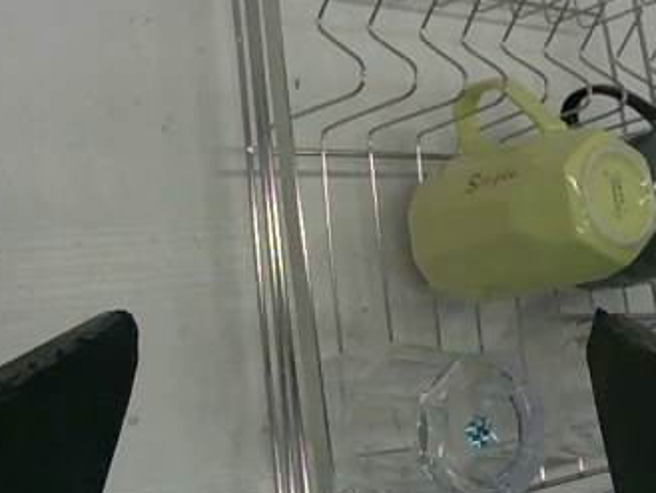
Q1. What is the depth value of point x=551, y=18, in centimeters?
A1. about 54.2 centimeters

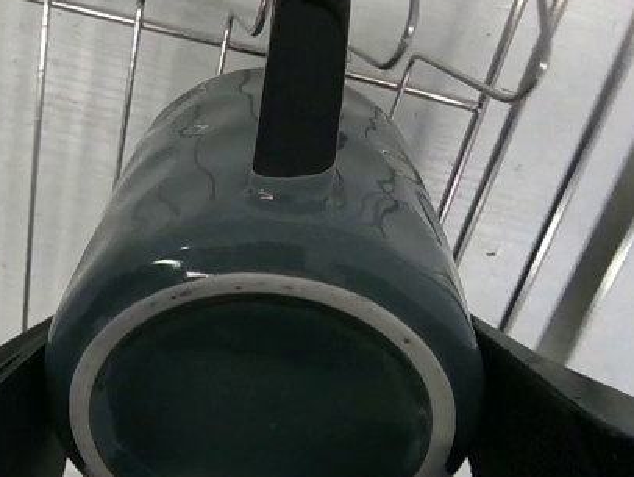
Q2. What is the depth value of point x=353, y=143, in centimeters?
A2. about 12.3 centimeters

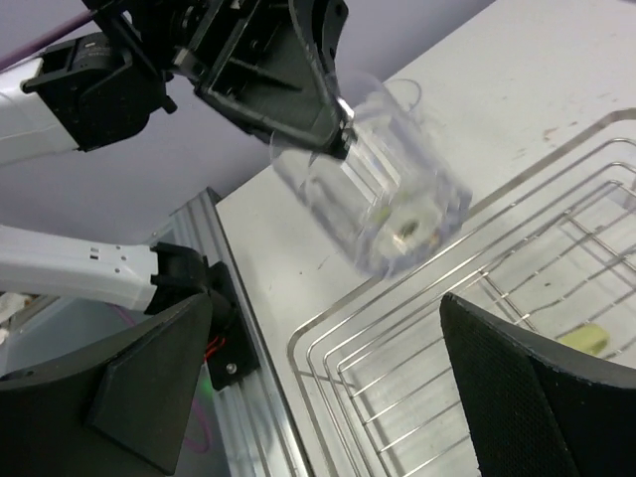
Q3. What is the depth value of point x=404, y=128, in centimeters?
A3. about 18.5 centimeters

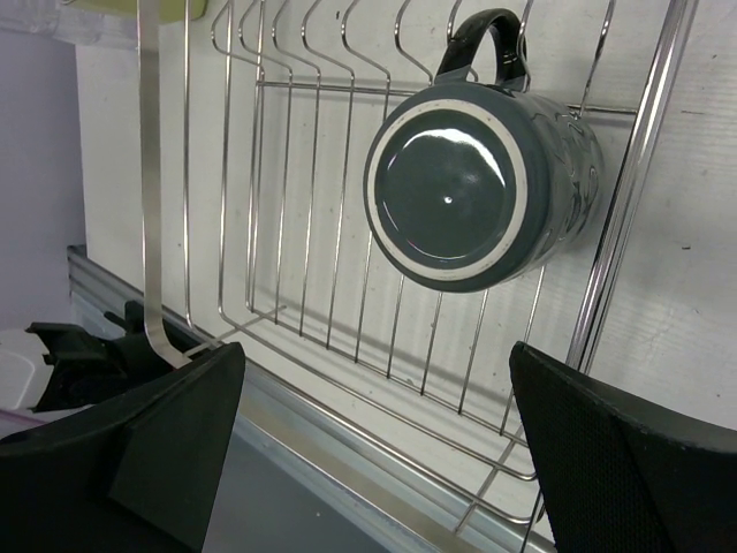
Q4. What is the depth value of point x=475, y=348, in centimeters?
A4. about 30.7 centimeters

